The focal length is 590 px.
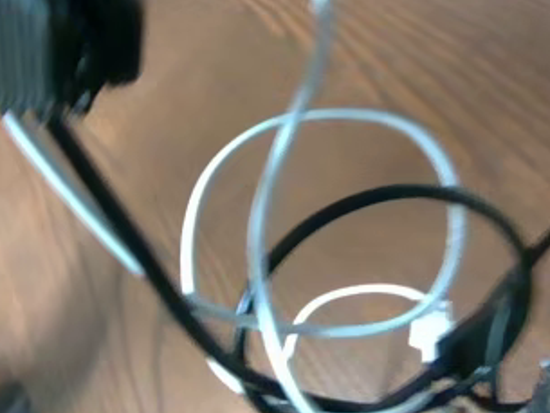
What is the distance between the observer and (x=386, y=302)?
13.32 inches

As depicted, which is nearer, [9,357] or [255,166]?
[255,166]

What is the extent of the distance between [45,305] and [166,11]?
12.94 inches

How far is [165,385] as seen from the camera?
38.7cm

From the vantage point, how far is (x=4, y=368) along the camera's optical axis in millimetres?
477

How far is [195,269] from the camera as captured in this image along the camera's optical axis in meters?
0.423

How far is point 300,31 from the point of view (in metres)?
0.496

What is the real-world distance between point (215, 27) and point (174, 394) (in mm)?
345

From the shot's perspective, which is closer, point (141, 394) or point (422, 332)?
point (422, 332)

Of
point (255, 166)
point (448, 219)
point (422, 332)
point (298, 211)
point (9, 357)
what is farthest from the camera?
point (9, 357)

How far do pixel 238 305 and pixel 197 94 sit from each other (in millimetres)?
219

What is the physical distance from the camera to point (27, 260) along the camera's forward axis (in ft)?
1.749

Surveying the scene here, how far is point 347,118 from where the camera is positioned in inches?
16.64

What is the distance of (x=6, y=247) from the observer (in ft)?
1.837

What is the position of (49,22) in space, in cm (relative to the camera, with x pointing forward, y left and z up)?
(7.1, 2.7, 2.2)

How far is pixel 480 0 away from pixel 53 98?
0.401 meters

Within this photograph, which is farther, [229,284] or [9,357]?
[9,357]

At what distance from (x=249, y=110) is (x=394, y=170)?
149 mm

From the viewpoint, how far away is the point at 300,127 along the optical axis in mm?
441

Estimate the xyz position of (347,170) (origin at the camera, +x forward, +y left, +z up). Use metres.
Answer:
(0.400, -0.049, 0.024)

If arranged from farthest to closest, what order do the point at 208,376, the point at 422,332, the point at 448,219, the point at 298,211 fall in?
the point at 298,211
the point at 208,376
the point at 448,219
the point at 422,332

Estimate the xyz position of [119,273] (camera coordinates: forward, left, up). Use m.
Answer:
(0.463, 0.123, -0.053)

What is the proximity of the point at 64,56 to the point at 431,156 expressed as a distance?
0.323 metres
